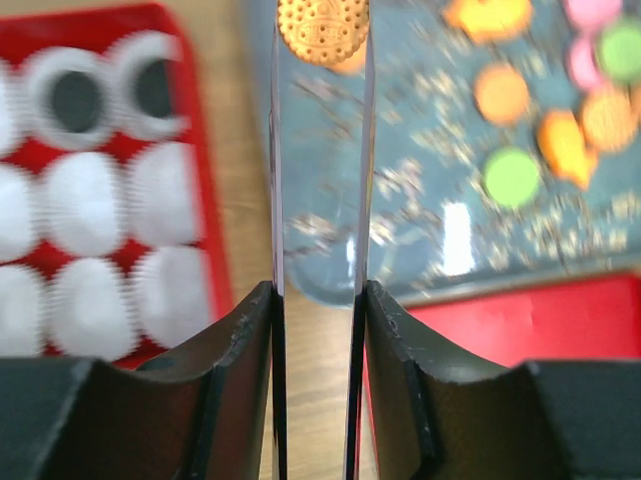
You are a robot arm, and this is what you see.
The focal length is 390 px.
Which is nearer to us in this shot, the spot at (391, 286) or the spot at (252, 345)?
The spot at (252, 345).
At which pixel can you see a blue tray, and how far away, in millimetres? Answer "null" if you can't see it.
(413, 139), 318 mm
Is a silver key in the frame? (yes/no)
No.
